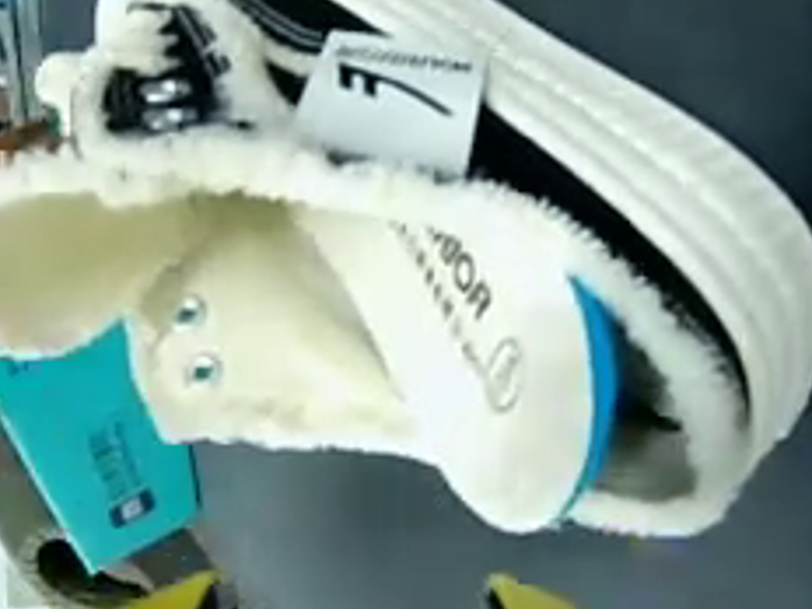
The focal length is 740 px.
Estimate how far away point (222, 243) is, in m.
0.21
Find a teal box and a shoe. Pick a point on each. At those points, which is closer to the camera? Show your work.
Teal box: at (120, 491), depth ≈ 64.4 cm
Shoe: at (579, 320), depth ≈ 11.8 cm
Comparison: 11.8 < 64.4
Closer to the camera: shoe
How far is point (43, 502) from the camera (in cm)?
183.8
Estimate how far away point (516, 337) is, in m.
0.14
